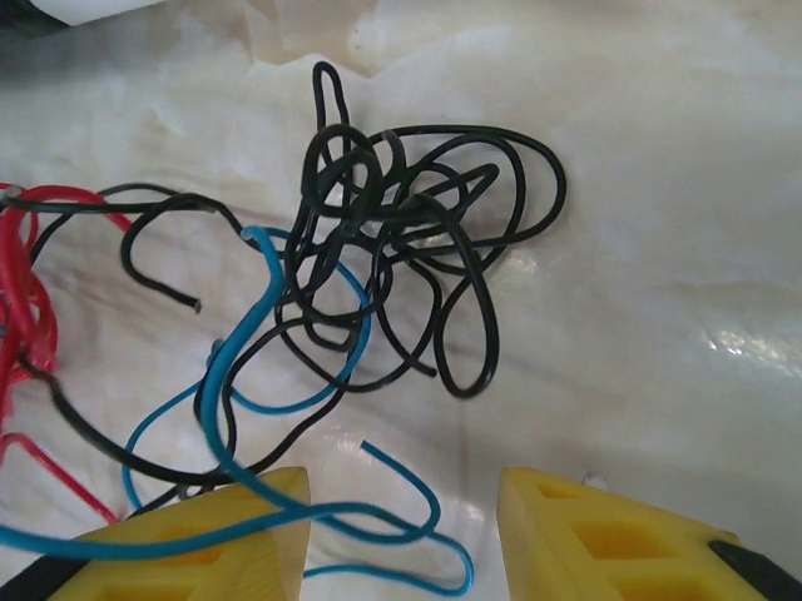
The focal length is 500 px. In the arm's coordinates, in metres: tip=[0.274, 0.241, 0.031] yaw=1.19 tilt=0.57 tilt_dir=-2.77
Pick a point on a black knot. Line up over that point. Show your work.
Black knot: pixel (401, 251)
Spot straight below the gripper: (442, 455)
Gap right in the image ≈ -0.007 m
Gap up in the image ≈ 0.047 m
Image right, in the arm's axes = (cos(yaw), sin(yaw)) = (cos(1.19), sin(1.19)) = (0.372, 0.928)
Image up, in the arm's axes = (-sin(yaw), cos(yaw)) = (-0.928, 0.372)
Move = gap right * image right + gap up * image up = -0.007 * (0.372, 0.928) + 0.047 * (-0.928, 0.372) = (-0.046, 0.011) m
New position = tip + move = (0.274, 0.241) + (-0.046, 0.011) = (0.228, 0.252) m
Length of the move = sqrt((-0.046)^2 + 0.011^2) = 0.047 m
Lined up already (within 0.02 m)? 0.047 >= 0.02, so no
